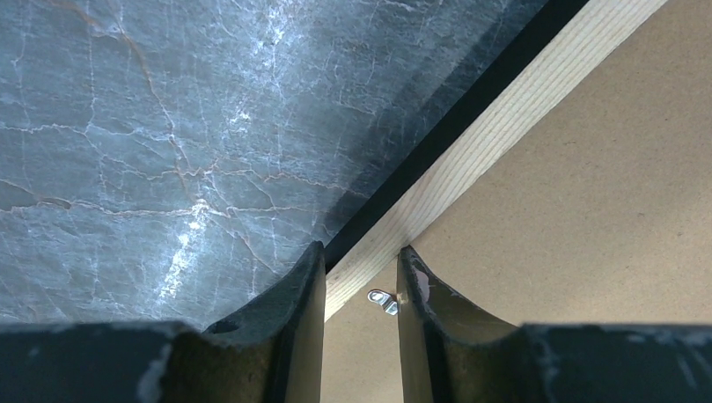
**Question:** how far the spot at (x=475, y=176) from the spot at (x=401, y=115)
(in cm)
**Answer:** I'd say 3.2 centimeters.

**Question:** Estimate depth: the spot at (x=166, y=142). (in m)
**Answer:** Roughly 0.139 meters from the viewpoint.

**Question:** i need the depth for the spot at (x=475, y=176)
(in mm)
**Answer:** Approximately 124 millimeters.

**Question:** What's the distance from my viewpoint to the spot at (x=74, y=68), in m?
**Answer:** 0.125 meters.

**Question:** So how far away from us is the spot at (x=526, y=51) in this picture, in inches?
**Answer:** Looks like 4.3 inches.

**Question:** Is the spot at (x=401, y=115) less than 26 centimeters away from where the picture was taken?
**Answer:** yes

